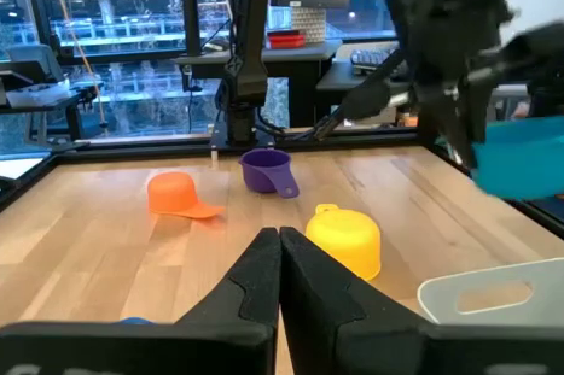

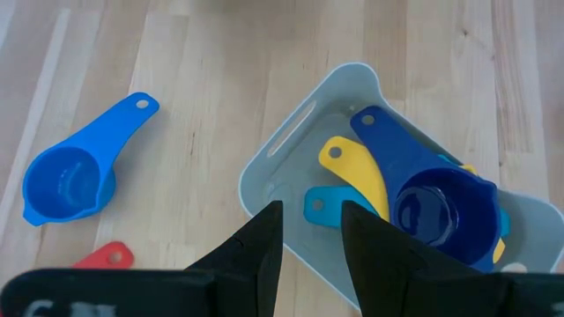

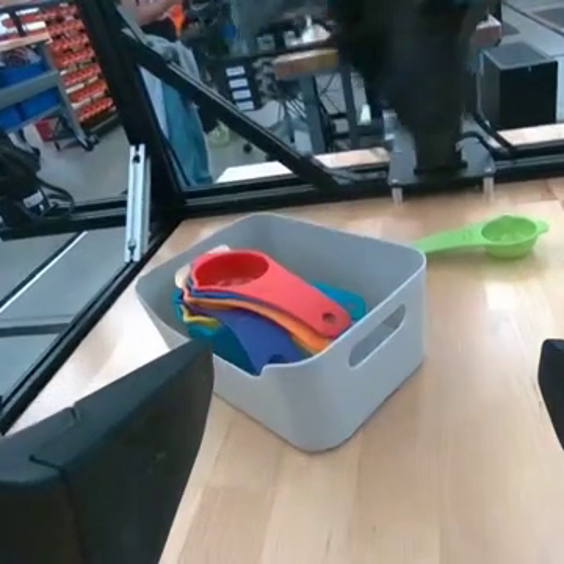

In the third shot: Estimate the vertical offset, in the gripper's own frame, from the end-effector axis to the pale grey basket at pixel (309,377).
9.3 cm down.
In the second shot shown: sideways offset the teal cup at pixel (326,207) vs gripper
2.2 cm right.
